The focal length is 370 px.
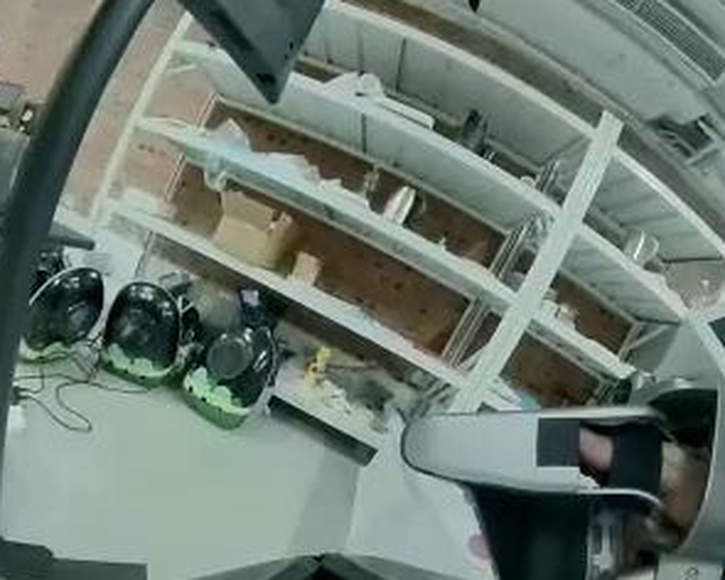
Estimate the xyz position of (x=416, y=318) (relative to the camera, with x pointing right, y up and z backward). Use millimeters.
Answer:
(329, -165, -2269)

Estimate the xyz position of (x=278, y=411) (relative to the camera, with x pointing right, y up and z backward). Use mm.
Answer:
(-422, -613, -1786)

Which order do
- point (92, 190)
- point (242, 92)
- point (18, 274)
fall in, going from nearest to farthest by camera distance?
point (18, 274), point (242, 92), point (92, 190)

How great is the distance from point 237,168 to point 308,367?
3.514ft

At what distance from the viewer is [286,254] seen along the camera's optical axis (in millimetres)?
1821

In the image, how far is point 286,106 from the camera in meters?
1.990

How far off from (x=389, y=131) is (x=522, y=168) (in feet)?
3.274

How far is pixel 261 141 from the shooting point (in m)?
2.267

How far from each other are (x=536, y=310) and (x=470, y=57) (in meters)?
1.164

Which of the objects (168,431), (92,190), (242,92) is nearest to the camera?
(168,431)

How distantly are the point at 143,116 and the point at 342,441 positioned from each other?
1916 millimetres

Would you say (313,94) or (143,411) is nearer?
(143,411)

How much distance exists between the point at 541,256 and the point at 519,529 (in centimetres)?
164.5

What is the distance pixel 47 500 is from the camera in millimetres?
567

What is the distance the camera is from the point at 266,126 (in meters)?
2.264

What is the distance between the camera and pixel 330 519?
1106 millimetres

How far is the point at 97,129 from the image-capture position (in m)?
2.278

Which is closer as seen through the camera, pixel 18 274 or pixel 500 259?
pixel 18 274

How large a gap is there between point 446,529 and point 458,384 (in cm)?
100.0

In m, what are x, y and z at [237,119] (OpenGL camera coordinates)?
(-0.753, 1.105, -2.260)

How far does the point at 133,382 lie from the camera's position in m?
1.275

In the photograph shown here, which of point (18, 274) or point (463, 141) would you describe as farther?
point (463, 141)

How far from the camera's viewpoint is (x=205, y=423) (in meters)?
1.292
